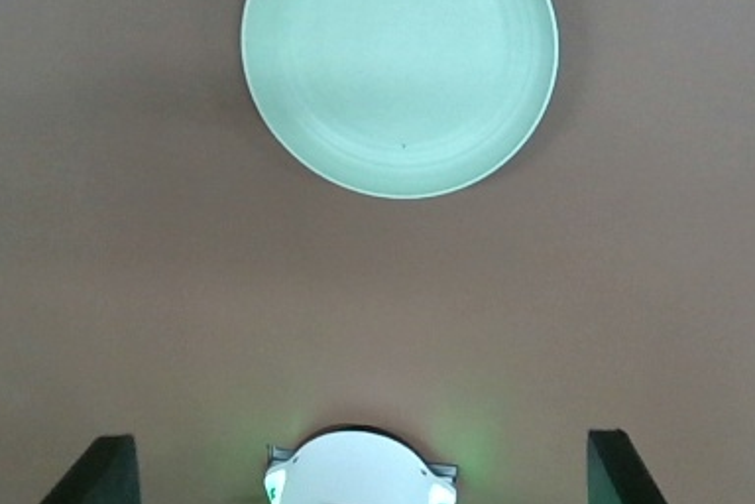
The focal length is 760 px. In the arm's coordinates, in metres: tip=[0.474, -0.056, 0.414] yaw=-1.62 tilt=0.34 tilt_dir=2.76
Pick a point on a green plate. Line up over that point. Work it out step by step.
Green plate: pixel (402, 28)
Spot straight below the gripper: (457, 5)
Offset right in the image ~ -0.039 m
Offset up in the image ~ -0.017 m
Image right, in the arm's axes = (cos(yaw), sin(yaw)) = (cos(-1.62), sin(-1.62)) = (-0.049, -0.999)
Image up, in the arm's axes = (-sin(yaw), cos(yaw)) = (0.999, -0.049)
Move = offset right * image right + offset up * image up = -0.039 * (-0.049, -0.999) + (-0.017) * (0.999, -0.049) = (-0.015, 0.040) m
Goal = tip + move = (0.474, -0.056) + (-0.015, 0.040) = (0.459, -0.016) m
Length of the move = sqrt((-0.015)**2 + 0.040**2) = 0.043 m
Lined up before moving (within 0.02 m)? 0.043 >= 0.02, so no
